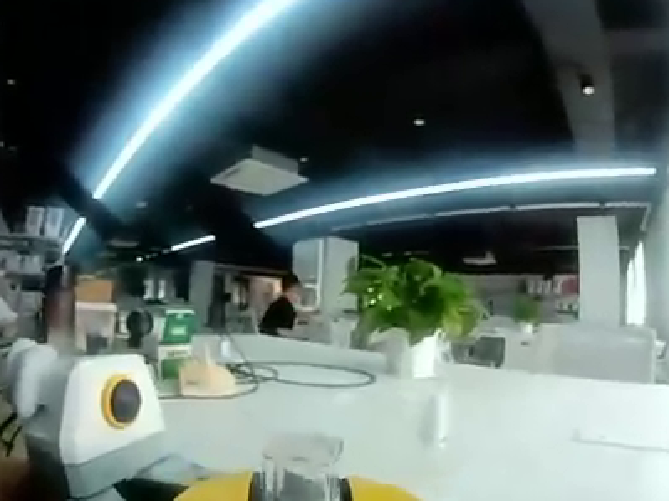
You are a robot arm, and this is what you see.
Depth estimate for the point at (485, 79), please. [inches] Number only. 94.9
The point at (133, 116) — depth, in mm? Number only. 2864
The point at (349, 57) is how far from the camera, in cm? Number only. 242.1
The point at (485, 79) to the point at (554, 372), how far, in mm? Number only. 2303
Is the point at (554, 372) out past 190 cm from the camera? No.
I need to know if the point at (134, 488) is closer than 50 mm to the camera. No.
